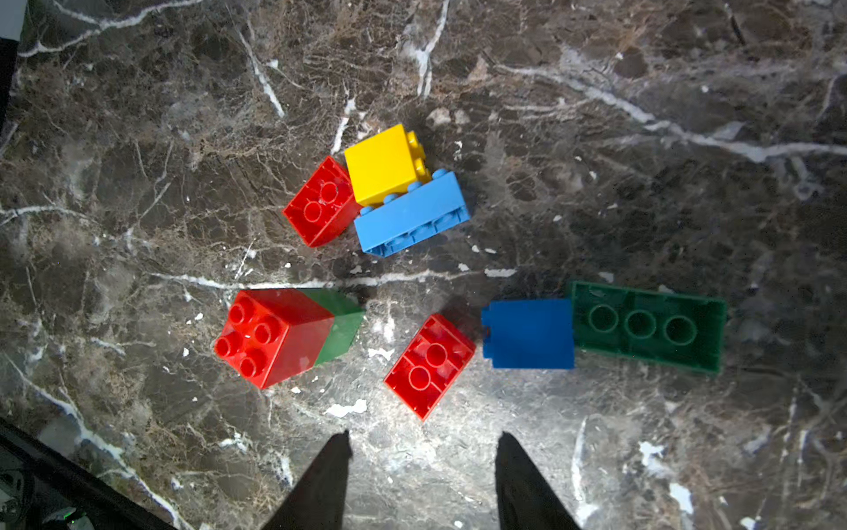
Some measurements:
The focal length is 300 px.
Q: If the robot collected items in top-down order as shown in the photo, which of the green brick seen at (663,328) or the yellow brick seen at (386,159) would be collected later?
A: The green brick
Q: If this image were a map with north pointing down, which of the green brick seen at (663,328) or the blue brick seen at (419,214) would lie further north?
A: The green brick
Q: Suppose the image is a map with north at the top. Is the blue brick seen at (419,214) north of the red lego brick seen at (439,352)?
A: Yes
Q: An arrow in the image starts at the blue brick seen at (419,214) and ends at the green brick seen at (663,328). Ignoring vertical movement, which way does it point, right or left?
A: Right
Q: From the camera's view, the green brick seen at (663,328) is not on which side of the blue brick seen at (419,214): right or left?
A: Left
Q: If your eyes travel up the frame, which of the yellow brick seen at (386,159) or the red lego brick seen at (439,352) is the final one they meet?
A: The yellow brick
